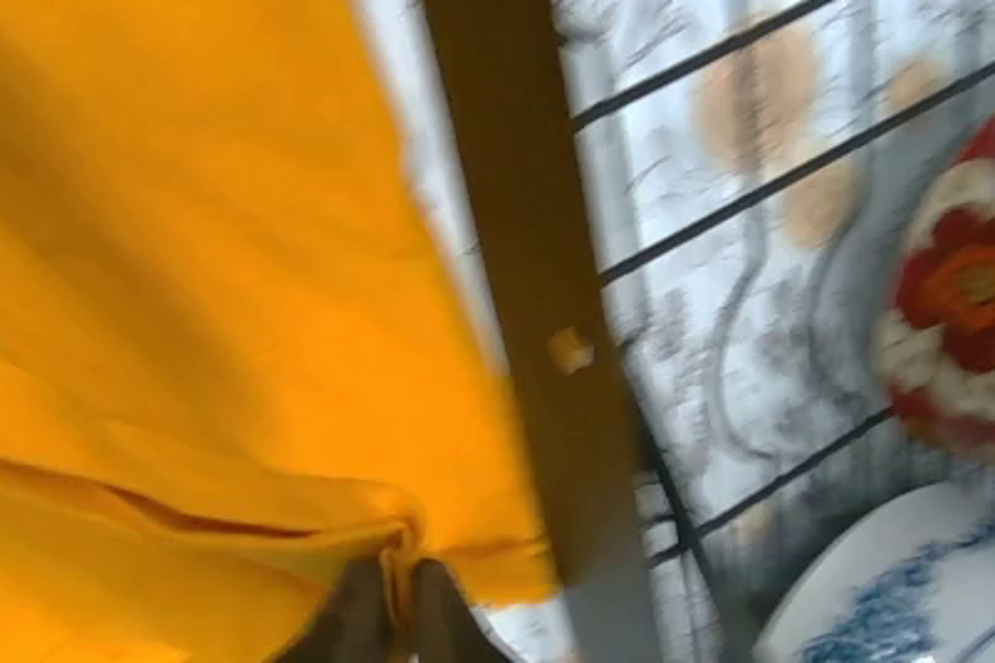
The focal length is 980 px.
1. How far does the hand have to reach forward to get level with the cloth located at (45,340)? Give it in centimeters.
6.4 centimeters
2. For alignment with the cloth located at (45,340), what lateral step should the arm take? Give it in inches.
Left by 2.9 inches
